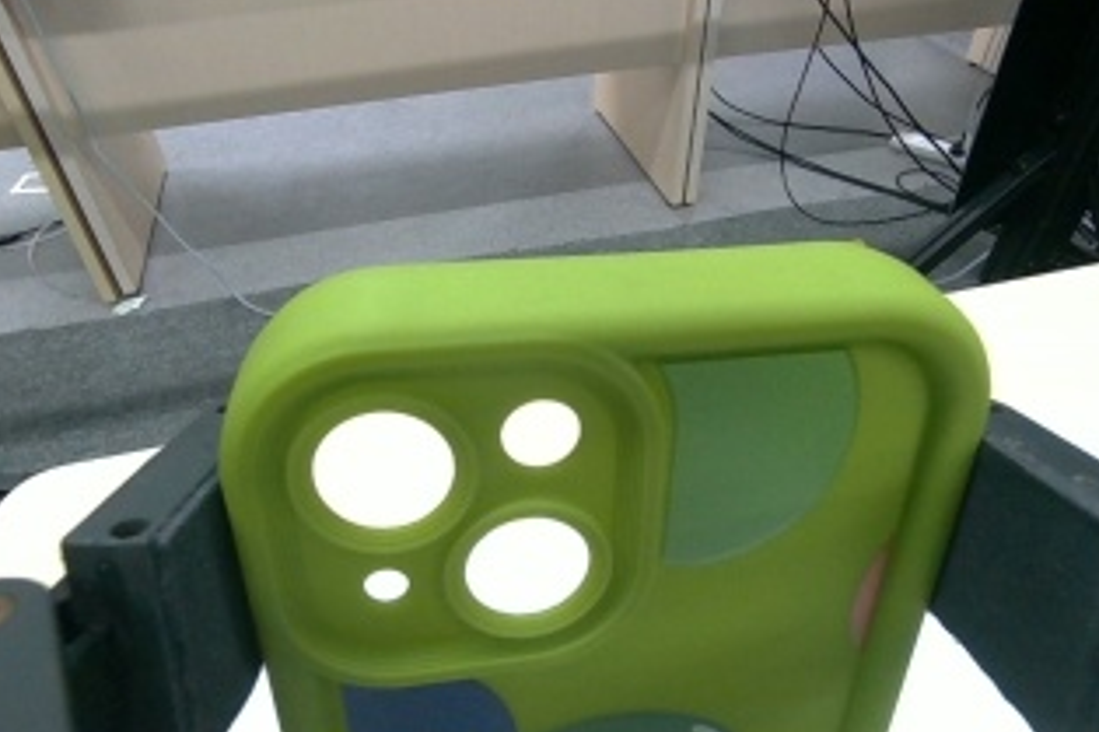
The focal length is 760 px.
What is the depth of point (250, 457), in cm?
6.8
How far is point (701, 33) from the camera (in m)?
1.45
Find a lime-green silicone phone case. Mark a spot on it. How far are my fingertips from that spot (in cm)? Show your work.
Where the fingertips would meet: pixel (601, 422), depth ≈ 11.4 cm
Lime-green silicone phone case: pixel (705, 639), depth ≈ 8.3 cm
Forward = object depth - fingertip depth = 8.3 - 11.4 = -3.1 cm
Right of the fingertips ≈ 0.9 cm
Down from the fingertips ≈ 2.2 cm
Total distance = √(forward² + right² + down²) = √((-3.1)² + 0.9² + 2.2²) = 3.9 cm
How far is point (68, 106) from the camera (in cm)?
128.7
